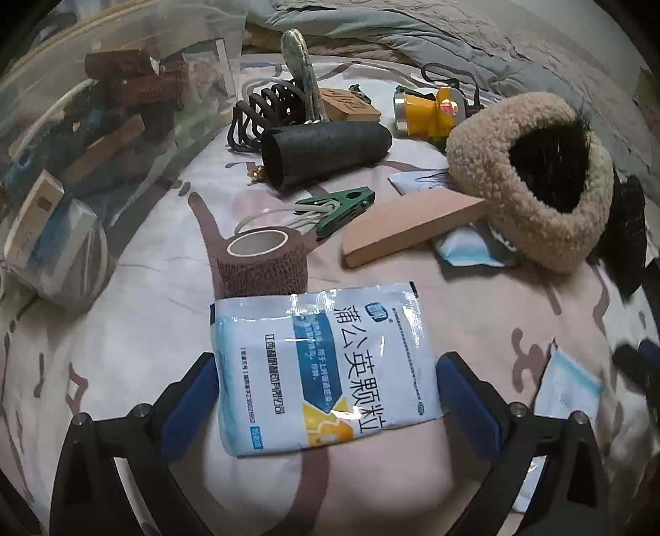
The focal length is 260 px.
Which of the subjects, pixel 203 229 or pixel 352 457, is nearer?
pixel 352 457

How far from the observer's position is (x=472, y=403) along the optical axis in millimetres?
70

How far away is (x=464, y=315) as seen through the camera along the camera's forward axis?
120 millimetres

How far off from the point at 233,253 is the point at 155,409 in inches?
2.93

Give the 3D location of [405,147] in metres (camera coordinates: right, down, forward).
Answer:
(0.072, -0.116, 0.220)

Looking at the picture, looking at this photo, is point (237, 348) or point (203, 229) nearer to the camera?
point (237, 348)

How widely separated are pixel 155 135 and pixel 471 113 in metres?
0.281

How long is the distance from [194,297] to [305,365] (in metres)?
0.077

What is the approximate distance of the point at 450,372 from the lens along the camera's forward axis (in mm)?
89

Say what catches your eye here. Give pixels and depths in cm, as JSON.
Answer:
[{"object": "yellow headlamp", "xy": [431, 111], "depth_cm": 20.9}, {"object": "patterned bedsheet", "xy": [132, 330], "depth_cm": 11.3}, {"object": "fleece hat", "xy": [531, 179], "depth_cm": 12.7}, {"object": "green clip", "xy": [338, 208], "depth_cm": 15.2}, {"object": "blue-and-white medicine sachet", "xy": [321, 363], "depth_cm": 9.2}, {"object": "black tube", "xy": [326, 153], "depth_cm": 16.8}]

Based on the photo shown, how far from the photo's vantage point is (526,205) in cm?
10.8

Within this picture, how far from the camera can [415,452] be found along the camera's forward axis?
0.082m

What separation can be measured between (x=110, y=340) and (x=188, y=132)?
19.6 cm

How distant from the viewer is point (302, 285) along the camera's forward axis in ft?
0.393

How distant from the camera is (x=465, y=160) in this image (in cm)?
13.5

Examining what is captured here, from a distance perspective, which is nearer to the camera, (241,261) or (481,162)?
(241,261)

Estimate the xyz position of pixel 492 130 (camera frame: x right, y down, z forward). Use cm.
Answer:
(9.9, -8.6, 11.8)

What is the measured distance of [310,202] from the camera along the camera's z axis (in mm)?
161
